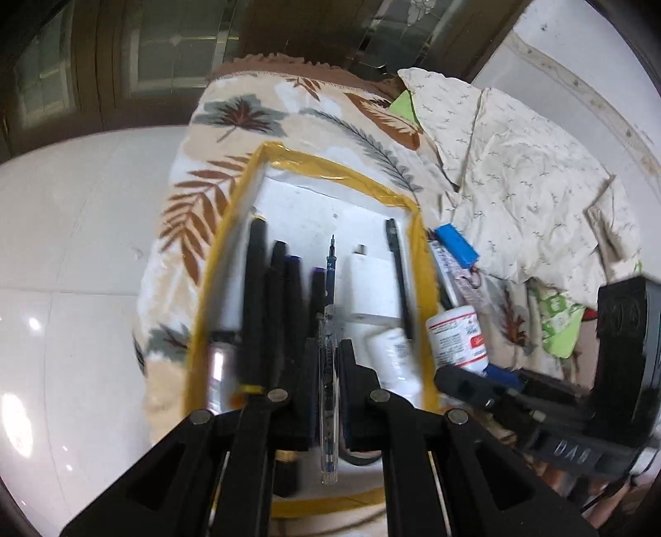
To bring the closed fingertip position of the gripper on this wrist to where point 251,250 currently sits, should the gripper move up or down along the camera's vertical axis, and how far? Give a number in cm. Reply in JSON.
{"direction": "up", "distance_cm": 5.8}

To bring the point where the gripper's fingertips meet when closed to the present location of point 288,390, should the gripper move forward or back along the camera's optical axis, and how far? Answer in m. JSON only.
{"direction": "back", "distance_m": 0.048}

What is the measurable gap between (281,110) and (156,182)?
2.008ft

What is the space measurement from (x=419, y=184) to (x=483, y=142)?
0.212 m

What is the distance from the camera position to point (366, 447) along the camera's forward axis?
0.218 ft

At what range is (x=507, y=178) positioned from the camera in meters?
0.328

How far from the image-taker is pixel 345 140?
0.337 metres

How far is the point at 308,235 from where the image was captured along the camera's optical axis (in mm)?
242

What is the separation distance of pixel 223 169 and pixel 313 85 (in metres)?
0.307

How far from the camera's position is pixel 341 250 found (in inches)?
9.80

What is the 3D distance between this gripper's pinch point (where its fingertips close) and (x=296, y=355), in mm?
57

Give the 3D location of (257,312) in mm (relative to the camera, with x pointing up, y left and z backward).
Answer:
(-23, 49, -174)

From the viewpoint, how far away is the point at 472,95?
0.442 metres

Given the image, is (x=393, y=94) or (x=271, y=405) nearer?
(x=271, y=405)

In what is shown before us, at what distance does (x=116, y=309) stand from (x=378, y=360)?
638 millimetres

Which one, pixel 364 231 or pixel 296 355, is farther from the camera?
pixel 364 231

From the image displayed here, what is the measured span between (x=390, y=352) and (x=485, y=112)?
595 mm

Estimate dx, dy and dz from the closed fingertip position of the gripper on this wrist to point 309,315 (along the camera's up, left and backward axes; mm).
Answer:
(7, 15, -68)

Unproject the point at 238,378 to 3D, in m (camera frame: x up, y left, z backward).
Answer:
(-0.065, 0.059, -0.152)

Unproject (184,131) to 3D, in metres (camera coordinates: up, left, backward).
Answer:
(0.610, 0.591, -0.798)

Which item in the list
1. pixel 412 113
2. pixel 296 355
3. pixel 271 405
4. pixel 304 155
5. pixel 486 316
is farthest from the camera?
pixel 412 113

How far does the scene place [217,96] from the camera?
0.317 metres

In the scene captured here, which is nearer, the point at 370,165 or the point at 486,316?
the point at 486,316

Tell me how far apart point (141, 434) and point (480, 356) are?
25.45 inches

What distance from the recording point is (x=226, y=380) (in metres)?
0.149

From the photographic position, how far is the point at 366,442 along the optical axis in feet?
0.217

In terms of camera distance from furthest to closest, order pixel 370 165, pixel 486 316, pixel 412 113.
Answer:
1. pixel 412 113
2. pixel 370 165
3. pixel 486 316
